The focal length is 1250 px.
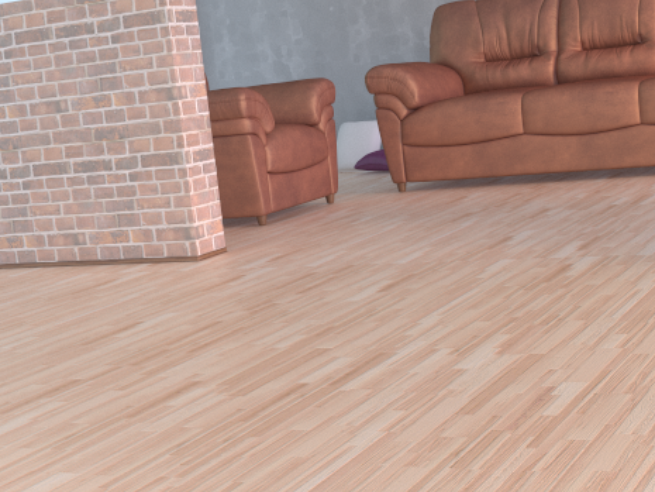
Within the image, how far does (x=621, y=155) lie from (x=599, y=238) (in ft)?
5.93

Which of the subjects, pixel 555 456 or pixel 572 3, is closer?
pixel 555 456

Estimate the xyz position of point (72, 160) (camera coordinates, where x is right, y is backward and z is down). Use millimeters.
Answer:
(-996, -4857, -336)

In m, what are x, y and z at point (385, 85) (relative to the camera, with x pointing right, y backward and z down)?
(0.29, -6.27, -0.81)

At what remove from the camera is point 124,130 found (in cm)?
472

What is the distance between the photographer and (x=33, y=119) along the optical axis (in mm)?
4909

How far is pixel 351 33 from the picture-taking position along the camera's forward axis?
8.22 m

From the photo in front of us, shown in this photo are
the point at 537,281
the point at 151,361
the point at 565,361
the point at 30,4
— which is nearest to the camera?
the point at 565,361

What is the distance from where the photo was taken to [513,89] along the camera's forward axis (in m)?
6.29

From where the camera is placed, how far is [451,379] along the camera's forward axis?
8.25ft

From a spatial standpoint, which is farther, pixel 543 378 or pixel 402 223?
pixel 402 223

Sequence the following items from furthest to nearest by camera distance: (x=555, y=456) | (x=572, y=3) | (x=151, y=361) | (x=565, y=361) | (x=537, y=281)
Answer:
(x=572, y=3) → (x=537, y=281) → (x=151, y=361) → (x=565, y=361) → (x=555, y=456)

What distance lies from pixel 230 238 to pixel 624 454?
3.43 metres

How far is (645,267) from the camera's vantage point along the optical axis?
11.5 feet

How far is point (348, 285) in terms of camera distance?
3.76 meters

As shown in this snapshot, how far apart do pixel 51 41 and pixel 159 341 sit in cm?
199

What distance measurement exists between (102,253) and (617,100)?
2491 millimetres

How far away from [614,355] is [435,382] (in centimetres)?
38

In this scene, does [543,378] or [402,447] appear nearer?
[402,447]

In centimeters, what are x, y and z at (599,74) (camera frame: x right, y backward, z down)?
(139, -637, -88)

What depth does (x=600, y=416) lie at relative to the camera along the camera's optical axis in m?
2.16

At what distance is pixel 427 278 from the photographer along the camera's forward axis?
12.2 ft

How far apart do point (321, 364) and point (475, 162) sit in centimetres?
351
